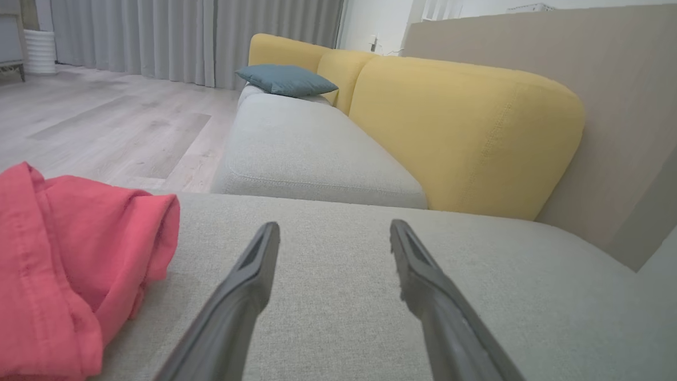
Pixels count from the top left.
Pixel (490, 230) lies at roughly 52.6 cm from the camera.
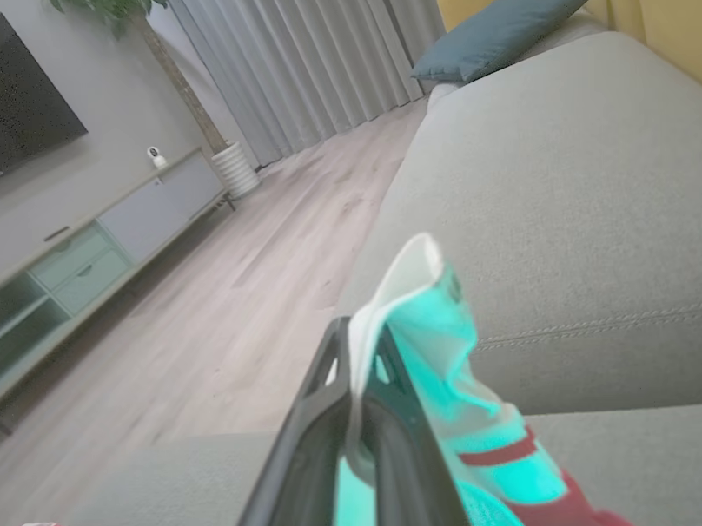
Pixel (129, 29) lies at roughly 311.4 cm from the camera.
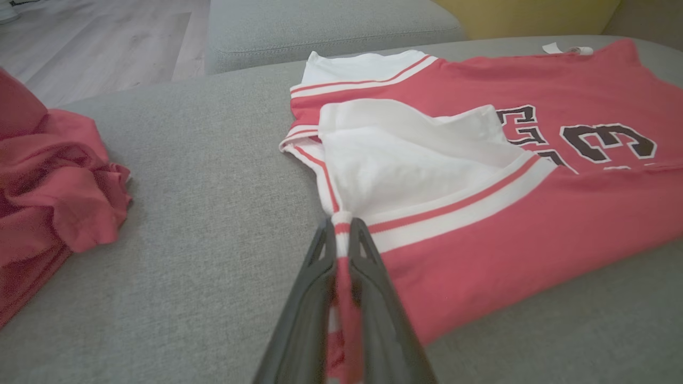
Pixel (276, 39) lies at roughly 46.2 cm from the camera.
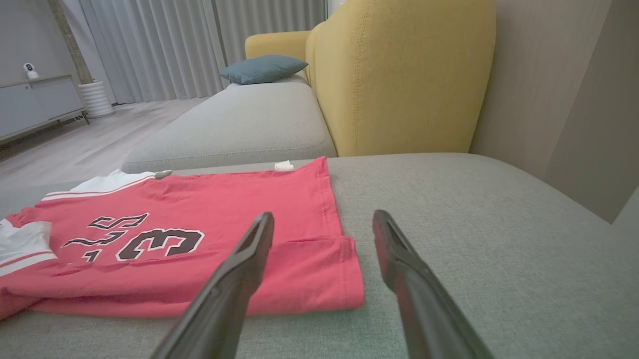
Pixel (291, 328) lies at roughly 17.3 cm from the camera.
